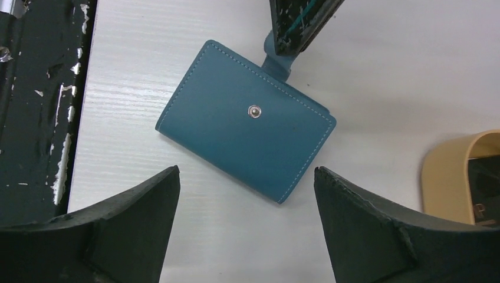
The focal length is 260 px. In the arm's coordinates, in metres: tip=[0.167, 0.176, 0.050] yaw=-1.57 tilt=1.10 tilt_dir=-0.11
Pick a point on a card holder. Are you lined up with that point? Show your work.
Card holder: pixel (238, 117)
Where the gripper would land if it went straight down: (237, 174)
Gap right in the image ~ -0.001 m
Gap up in the image ~ 0.038 m
Image right, in the arm's axes = (cos(yaw), sin(yaw)) = (cos(-1.57), sin(-1.57)) = (0.001, -1.000)
Image up, in the arm's axes = (-sin(yaw), cos(yaw)) = (1.000, 0.001)
Move = gap right * image right + gap up * image up = -0.001 * (0.001, -1.000) + 0.038 * (1.000, 0.001) = (0.038, 0.001) m
Goal = tip + move = (0.167, 0.176) + (0.038, 0.001) = (0.205, 0.177) m
Distance to move = sqrt(0.038**2 + 0.001**2) = 0.038 m
Lined up (within 0.02 m)? 0.038 >= 0.02, so no
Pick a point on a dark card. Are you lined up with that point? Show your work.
Dark card: pixel (483, 166)
Where the gripper would land if it went straight down: (237, 174)
Gap right in the image ~ 0.206 m
Gap up in the image ~ 0.010 m
Image right, in the arm's axes = (cos(yaw), sin(yaw)) = (cos(-1.57), sin(-1.57)) = (0.001, -1.000)
Image up, in the arm's axes = (-sin(yaw), cos(yaw)) = (1.000, 0.001)
Move = gap right * image right + gap up * image up = 0.206 * (0.001, -1.000) + 0.010 * (1.000, 0.001) = (0.010, -0.206) m
Goal = tip + move = (0.167, 0.176) + (0.010, -0.206) = (0.177, -0.030) m
Distance to move = sqrt(0.010**2 + (-0.206)**2) = 0.206 m
Lined up (within 0.02 m)? 0.206 >= 0.02, so no
